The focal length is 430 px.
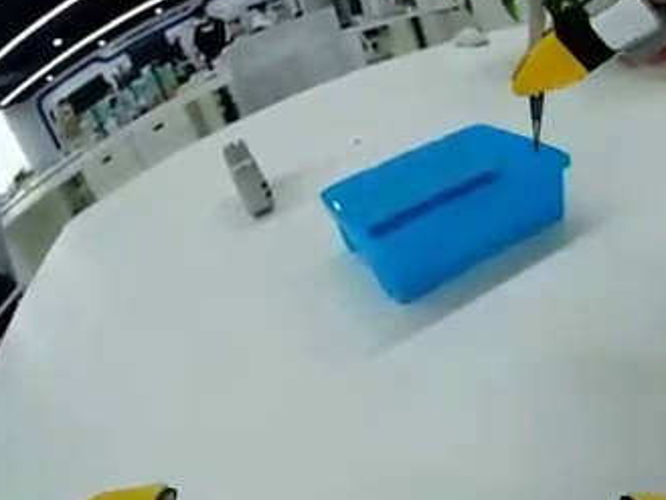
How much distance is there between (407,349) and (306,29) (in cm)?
162.0

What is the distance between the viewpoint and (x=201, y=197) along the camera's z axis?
2.138 ft

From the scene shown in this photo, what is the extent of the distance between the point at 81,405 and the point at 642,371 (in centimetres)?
44.6

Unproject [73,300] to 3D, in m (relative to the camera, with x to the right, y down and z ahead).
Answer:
(-0.387, 0.064, 0.545)

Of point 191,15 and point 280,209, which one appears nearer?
point 280,209

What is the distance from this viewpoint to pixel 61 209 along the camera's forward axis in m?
2.909

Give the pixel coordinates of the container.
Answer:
(444, 207)

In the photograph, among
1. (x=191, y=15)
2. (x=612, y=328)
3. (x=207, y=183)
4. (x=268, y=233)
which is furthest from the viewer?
(x=191, y=15)

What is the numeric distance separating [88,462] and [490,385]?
311 millimetres

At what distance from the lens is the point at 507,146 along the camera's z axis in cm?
35.2

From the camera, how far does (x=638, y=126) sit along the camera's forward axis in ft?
1.268

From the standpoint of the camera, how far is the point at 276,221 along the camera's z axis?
0.475 m

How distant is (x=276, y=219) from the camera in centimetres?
47.8

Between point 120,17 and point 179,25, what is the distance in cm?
79.5

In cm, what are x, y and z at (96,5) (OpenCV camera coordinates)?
(-298.0, -296.8, 397.0)

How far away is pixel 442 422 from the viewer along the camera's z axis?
8.12 inches

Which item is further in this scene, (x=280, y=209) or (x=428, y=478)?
(x=280, y=209)

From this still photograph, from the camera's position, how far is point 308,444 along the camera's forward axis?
8.90 inches
